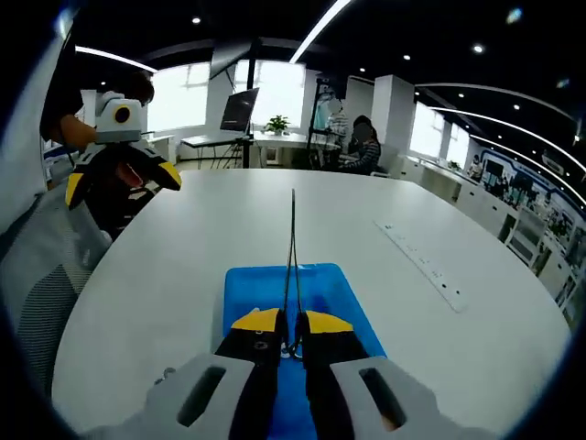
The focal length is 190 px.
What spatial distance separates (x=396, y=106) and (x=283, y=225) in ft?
14.201

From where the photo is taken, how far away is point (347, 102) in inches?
150.65

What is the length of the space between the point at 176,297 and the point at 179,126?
4.809m

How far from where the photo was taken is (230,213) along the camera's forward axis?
0.404 metres

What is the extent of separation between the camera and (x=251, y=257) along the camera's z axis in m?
0.287

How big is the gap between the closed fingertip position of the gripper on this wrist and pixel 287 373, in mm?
77

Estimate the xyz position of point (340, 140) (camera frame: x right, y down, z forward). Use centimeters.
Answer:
(61.6, -110.1, 235.3)

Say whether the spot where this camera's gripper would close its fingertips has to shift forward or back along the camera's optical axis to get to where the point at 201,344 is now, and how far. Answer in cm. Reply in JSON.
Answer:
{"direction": "forward", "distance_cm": 2.7}

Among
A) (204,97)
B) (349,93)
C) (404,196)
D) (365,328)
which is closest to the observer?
(365,328)

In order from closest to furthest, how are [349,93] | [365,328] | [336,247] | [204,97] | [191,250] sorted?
[365,328], [191,250], [336,247], [204,97], [349,93]

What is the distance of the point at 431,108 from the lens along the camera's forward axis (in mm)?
3619

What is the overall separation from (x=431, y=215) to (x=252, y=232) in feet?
1.856

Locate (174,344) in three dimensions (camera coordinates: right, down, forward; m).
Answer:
(-0.123, 0.124, 0.142)

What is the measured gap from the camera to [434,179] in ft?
7.738

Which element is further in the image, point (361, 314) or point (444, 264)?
point (444, 264)

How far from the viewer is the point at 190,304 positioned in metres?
0.193

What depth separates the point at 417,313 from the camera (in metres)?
0.204

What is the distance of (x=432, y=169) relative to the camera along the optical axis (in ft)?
7.578

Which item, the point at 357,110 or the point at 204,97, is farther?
the point at 357,110

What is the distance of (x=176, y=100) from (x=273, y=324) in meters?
5.077

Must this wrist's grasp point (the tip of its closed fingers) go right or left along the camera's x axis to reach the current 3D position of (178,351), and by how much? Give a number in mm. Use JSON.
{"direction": "left", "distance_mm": 120}

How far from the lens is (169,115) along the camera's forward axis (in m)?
3.343

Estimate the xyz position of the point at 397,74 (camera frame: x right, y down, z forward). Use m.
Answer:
(2.281, -3.264, 2.824)

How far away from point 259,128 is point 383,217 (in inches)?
164.72

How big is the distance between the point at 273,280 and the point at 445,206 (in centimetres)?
83.3

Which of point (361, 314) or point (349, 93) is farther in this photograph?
point (349, 93)

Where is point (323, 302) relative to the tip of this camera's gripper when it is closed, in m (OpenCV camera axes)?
(0.032, 0.032, 0.090)
